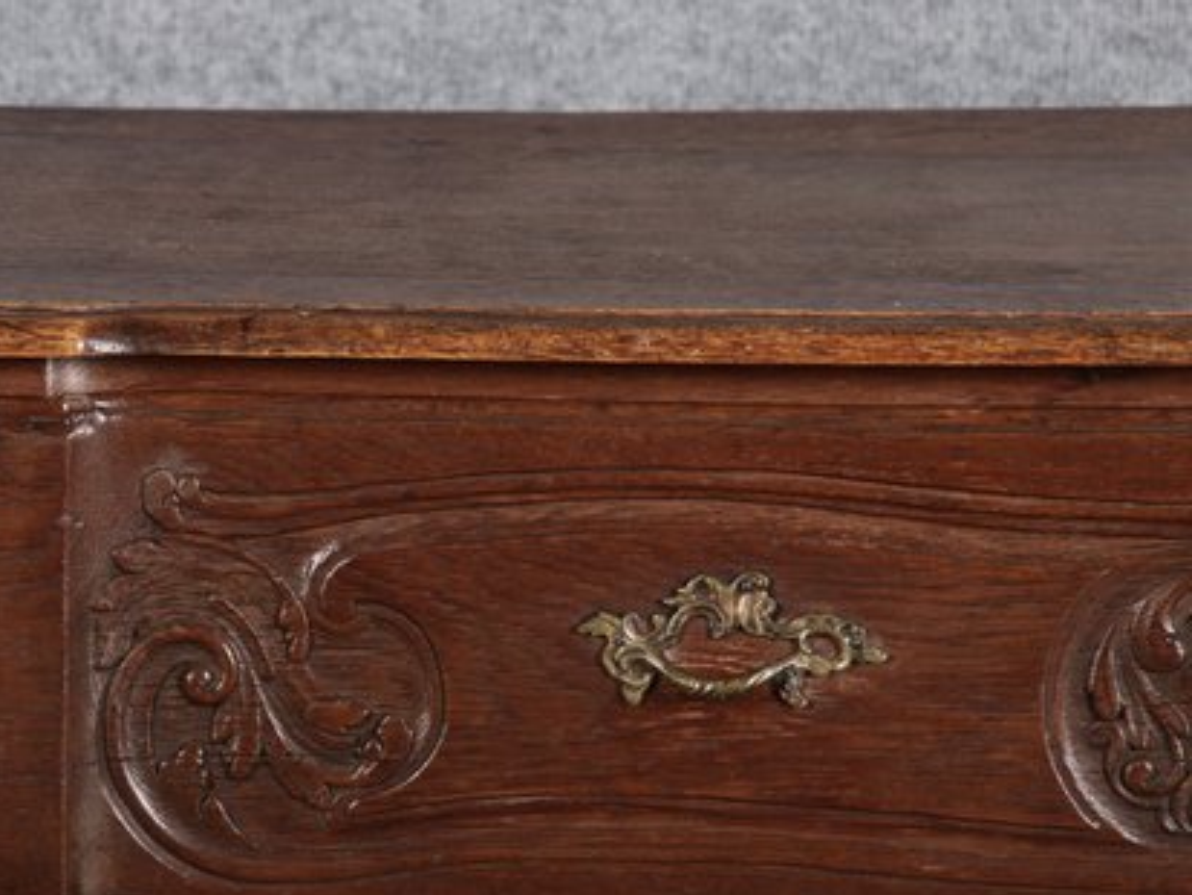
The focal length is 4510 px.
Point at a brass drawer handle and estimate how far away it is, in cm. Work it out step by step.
Pixel: (722, 616)
Endpoints: (578, 630), (884, 648)
Span in the image = sqrt((884 - 578)^2 + (648 - 630)^2) = 307 px
Actual span ≈ 11.8 cm
Distance = focal length * actual span / span in the image = 4510 * 11.8 / 307 = 173.3 cm
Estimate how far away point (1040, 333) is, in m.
1.68
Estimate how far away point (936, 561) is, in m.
1.73
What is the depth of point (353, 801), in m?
1.76
